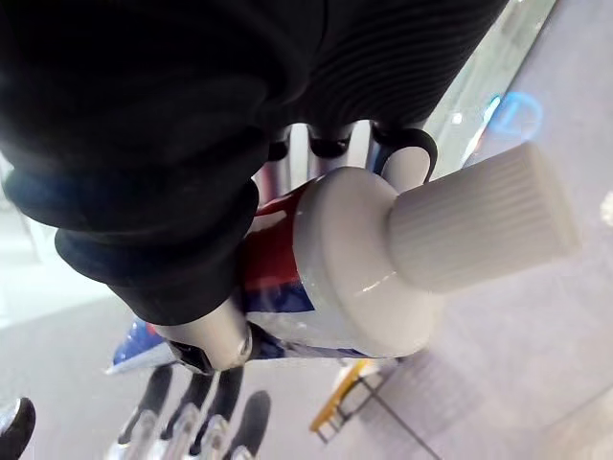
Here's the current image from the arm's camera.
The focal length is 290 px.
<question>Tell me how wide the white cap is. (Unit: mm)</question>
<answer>24 mm</answer>
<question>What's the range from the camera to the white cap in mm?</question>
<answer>58 mm</answer>
